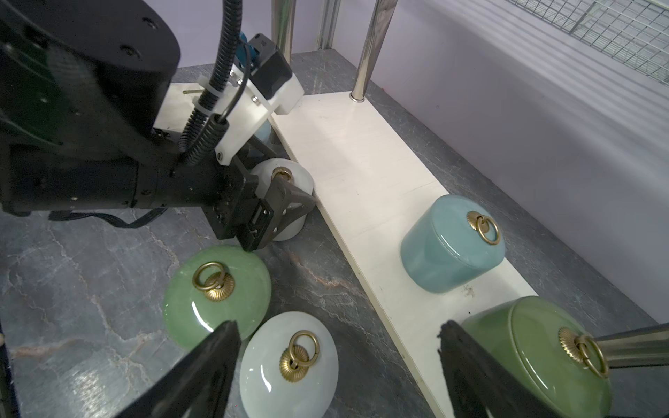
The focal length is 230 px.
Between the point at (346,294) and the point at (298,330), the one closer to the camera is the point at (298,330).
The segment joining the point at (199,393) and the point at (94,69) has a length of 115 mm.
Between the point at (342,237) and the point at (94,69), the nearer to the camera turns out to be the point at (94,69).
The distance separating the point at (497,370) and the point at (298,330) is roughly 151 mm.
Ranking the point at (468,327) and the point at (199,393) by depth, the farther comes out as the point at (468,327).
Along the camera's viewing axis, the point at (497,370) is 67 mm out.
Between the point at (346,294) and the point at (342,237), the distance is 79 mm.
